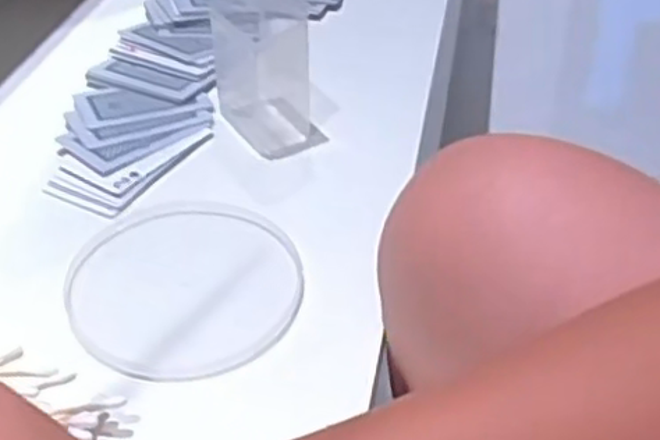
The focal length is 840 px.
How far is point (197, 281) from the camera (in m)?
0.420
